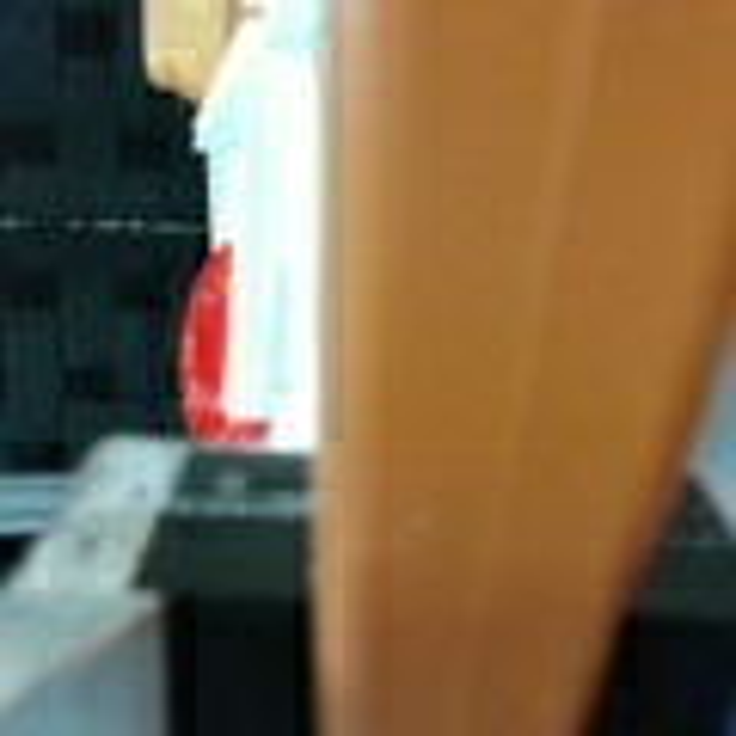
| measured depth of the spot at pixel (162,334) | 27.4 inches |
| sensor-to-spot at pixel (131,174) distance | 25.0 inches |
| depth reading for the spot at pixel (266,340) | 8.6 inches |
